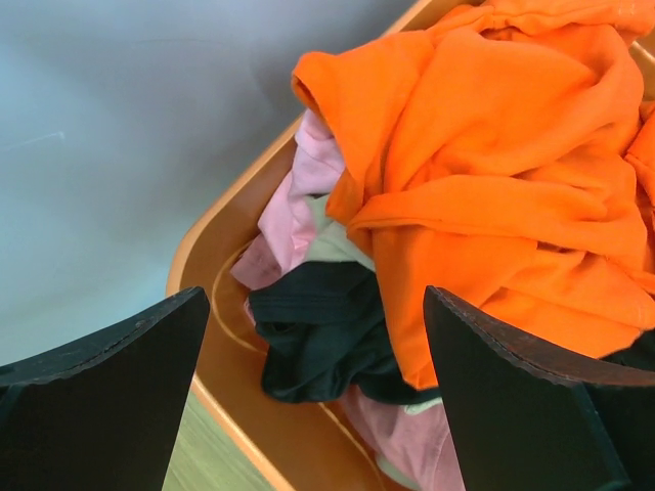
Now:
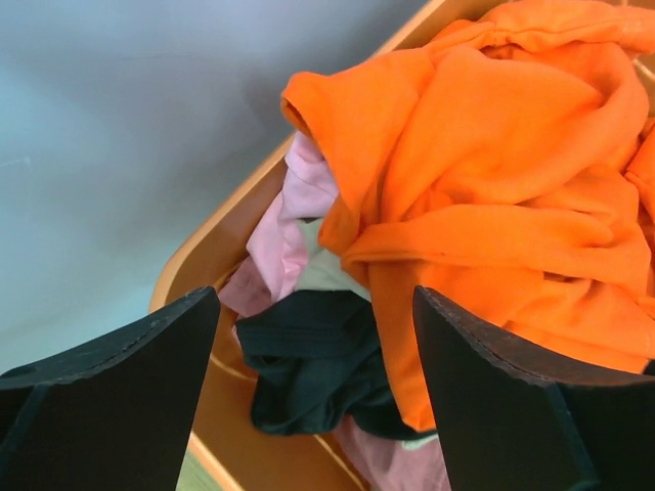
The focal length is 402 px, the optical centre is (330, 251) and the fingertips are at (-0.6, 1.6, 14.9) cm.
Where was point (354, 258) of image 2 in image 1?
[359, 225]
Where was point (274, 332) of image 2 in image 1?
[285, 300]
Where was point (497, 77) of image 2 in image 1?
[494, 56]
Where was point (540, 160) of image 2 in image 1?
[535, 135]
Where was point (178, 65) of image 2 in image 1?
[193, 49]
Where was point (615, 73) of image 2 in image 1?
[609, 53]
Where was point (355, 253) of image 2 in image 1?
[359, 220]
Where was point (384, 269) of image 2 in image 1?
[386, 235]
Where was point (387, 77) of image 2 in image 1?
[390, 56]
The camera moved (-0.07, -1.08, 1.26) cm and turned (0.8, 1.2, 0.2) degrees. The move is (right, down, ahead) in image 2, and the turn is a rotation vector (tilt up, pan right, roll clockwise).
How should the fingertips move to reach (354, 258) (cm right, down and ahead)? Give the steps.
In image 1: (359, 225)
Lens distortion: small
Corrected for the turn = (359, 225) rotated by (-0.8, -1.2, -0.2) degrees = (350, 231)
Disparity in y = 231 − 258 = -27 px
Pixels from centre = 231 − 251 = -20 px
Depth = (focal length × move down − pixels from centre × move ahead) ÷ disparity = (402 × (-1.08) − (-20) × 1.26) ÷ (-27) = (-434.16 − (-25.2)) ÷ (-27) = -408.96 ÷ (-27) = 15.1 cm
Right of the camera = (x − centre x) × depth ÷ focal length = (354 − 330) × 15.1 ÷ 402 = 0.9 cm
Down from the camera = (y − centre y) × depth ÷ focal length = (258 − 251) × 15.1 ÷ 402 = 0.3 cm
From the fingertips = (right, down, depth) − fingertips = (0.9, 0.3, 15.1) − (-0.6, 1.6, 14.9) = (1.5, -1.3, 0.2) cm
If I closed now, would that point be between the fingertips? maybe
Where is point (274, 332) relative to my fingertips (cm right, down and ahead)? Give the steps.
In image 1: (285, 300)
Lens distortion: small
Corrected for the turn = (285, 300) rotated by (-0.8, -1.2, -0.2) degrees = (277, 306)
Disparity in y = 306 − 332 = -26 px
Pixels from centre = 306 − 251 = 55 px
Depth = (focal length × move down − pixels from centre × move ahead) ÷ disparity = (402 × (-1.08) − 55 × 1.26) ÷ (-26) = (-434.16 − 69.3) ÷ (-26) = -503.46 ÷ (-26) = 19.4 cm
Right of the camera = (x − centre x) × depth ÷ focal length = (274 − 330) × 19.4 ÷ 402 = -2.7 cm
Down from the camera = (y − centre y) × depth ÷ focal length = (332 − 251) × 19.4 ÷ 402 = 3.9 cm
From the fingertips = (right, down, depth) − fingertips = (-2.7, 3.9, 19.4) − (-0.6, 1.6, 14.9) = (-2.1, 2.3, 4.5) cm
If I closed now, would that point be between the fingertips? no
